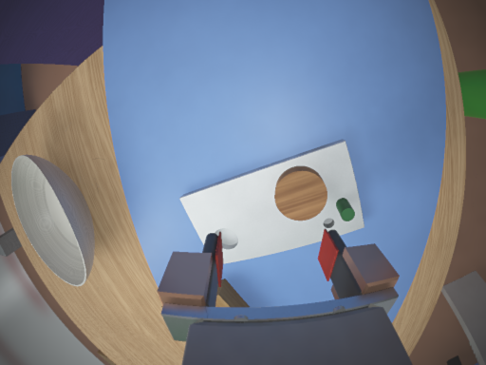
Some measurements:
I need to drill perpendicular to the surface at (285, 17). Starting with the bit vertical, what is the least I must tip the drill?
0°
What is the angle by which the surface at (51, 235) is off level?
49°
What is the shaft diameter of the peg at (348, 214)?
1 centimeter
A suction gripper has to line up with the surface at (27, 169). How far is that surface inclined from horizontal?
59°
